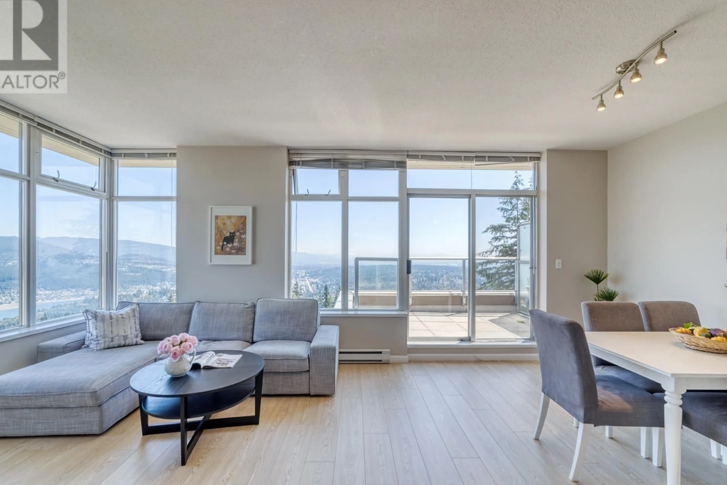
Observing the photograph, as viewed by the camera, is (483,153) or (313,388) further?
(483,153)

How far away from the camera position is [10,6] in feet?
5.85

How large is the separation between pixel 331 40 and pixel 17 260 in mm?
3533

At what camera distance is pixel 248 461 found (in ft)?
6.65

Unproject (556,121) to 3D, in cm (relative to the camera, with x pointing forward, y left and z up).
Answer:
(308, -193, 120)

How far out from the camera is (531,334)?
161 inches

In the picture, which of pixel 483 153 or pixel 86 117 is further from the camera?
pixel 483 153

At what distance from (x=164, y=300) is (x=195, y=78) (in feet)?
9.66

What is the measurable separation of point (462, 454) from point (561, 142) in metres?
3.53

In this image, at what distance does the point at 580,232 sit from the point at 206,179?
4759 millimetres

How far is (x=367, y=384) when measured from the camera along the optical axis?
3.22 meters

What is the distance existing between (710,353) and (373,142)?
11.0ft

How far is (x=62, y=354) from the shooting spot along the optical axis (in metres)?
2.92

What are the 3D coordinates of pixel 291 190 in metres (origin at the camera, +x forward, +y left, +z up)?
(4.09, 0.93, 0.68)

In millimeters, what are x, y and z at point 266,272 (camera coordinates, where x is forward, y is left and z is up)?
(3861, 1197, -378)

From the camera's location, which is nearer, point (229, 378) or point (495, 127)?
point (229, 378)

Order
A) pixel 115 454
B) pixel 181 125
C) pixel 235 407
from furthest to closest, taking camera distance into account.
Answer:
pixel 181 125
pixel 235 407
pixel 115 454

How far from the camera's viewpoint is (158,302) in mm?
3752

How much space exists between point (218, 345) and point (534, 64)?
3695mm

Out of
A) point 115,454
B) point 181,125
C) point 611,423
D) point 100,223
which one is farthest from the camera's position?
point 100,223

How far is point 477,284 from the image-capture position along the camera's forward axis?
4153 millimetres

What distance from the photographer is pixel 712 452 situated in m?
2.04

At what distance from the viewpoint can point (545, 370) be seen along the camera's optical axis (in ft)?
7.07
